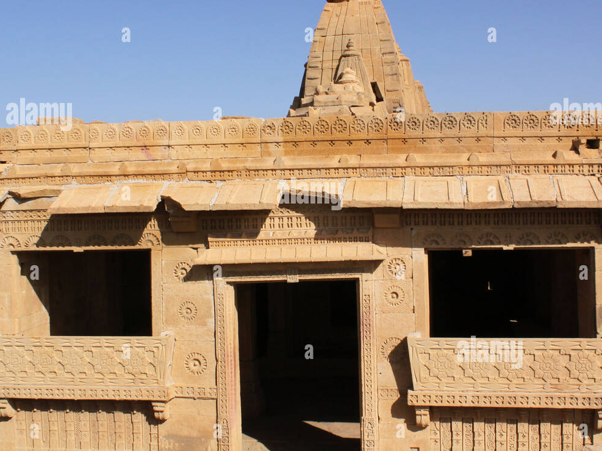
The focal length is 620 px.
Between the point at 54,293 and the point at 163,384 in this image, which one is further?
the point at 54,293

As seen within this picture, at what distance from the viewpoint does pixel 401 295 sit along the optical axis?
23.7 ft

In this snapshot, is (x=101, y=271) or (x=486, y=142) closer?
(x=486, y=142)

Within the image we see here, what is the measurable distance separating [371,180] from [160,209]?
259cm

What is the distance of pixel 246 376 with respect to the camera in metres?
9.87

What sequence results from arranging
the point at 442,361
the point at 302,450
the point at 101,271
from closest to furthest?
the point at 442,361, the point at 302,450, the point at 101,271

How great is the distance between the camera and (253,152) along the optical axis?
786 cm

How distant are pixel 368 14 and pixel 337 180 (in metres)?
7.09

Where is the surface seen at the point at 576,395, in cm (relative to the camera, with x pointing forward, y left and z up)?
(671, -301, -186)

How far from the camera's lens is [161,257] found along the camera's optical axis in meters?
7.64

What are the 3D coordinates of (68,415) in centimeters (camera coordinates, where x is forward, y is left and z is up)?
(782, 292, -238)

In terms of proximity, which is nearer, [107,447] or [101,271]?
[107,447]

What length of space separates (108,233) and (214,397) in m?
2.41

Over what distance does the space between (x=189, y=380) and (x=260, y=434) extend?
2.03 m

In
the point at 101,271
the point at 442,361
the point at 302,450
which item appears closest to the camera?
the point at 442,361

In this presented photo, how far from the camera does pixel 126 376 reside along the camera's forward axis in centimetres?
746

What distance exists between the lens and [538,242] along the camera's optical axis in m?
7.01

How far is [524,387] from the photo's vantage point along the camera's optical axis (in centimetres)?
682

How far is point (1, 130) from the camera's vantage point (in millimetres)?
8231

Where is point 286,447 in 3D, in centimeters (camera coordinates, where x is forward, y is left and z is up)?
(854, 20, -305)

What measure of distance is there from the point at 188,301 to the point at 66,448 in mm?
2475

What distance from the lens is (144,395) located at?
742 centimetres

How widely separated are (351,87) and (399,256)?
128 inches
